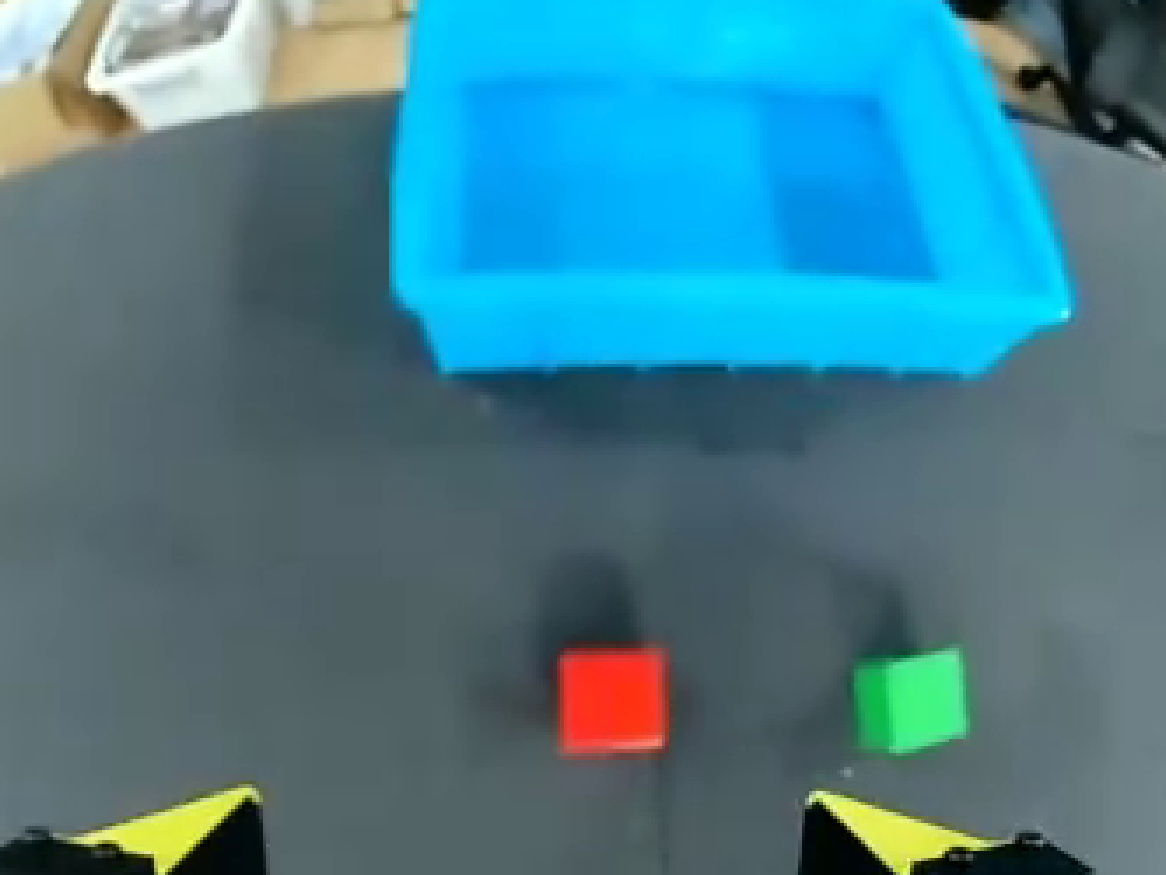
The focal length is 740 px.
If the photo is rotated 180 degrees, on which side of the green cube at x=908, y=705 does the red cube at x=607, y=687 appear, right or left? right
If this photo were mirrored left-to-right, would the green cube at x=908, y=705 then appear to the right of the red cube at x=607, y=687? no
